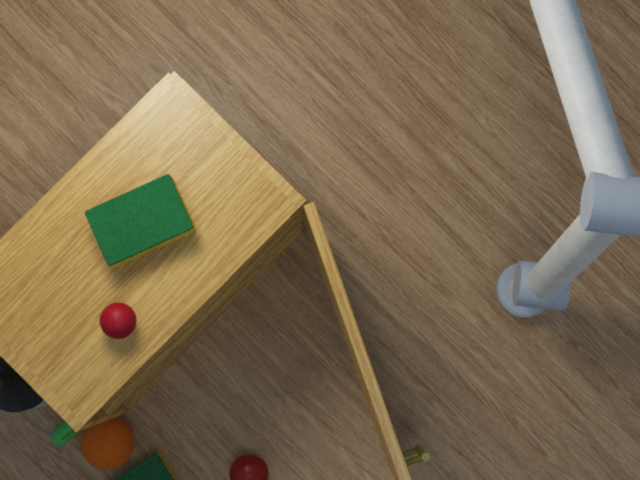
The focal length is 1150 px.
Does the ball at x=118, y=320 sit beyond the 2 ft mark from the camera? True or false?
true

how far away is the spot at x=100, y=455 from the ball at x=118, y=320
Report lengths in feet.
The distance is about 1.2 ft.

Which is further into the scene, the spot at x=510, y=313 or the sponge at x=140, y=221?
Farther: the spot at x=510, y=313

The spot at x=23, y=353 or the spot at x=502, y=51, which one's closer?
I'd say the spot at x=23, y=353.

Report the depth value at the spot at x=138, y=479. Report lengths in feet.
Roughly 5.4 ft.

